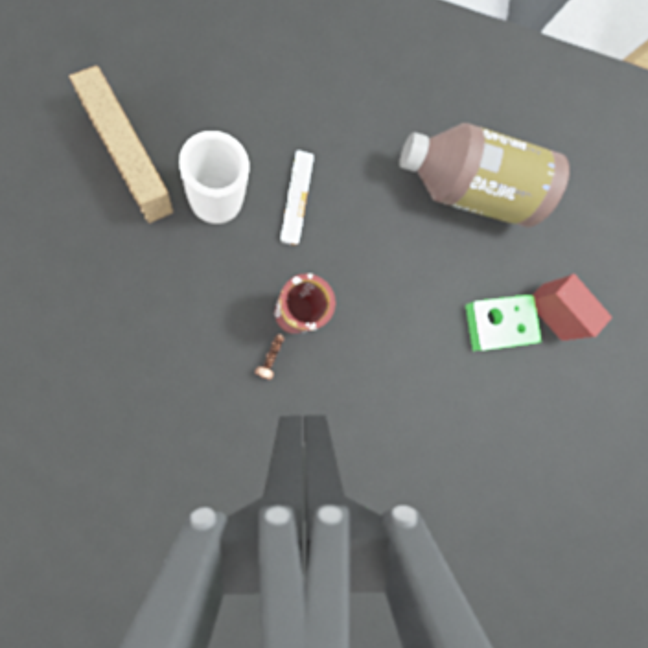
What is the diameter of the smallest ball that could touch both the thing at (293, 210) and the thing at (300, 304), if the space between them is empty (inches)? 1.8
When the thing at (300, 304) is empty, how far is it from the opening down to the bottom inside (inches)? 2.2
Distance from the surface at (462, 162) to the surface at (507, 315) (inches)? 6.0
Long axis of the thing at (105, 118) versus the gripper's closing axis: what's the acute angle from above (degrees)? 61
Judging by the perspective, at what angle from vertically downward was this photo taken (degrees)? 15
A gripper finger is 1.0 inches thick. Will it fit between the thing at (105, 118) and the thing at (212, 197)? nope
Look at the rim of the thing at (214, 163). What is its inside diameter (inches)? 1.7
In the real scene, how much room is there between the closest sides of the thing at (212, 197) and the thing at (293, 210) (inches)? 1.7
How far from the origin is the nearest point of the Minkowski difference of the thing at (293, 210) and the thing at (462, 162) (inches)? 3.3
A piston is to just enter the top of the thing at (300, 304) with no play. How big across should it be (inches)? 1.4
